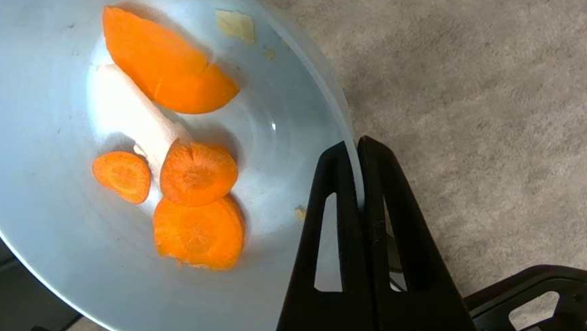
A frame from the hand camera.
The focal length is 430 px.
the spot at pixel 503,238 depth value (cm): 80.7
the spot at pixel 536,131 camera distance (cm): 74.1
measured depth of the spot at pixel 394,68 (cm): 72.8
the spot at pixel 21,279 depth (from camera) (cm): 37.7
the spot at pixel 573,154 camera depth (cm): 74.7
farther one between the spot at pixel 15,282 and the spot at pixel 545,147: spot at pixel 545,147
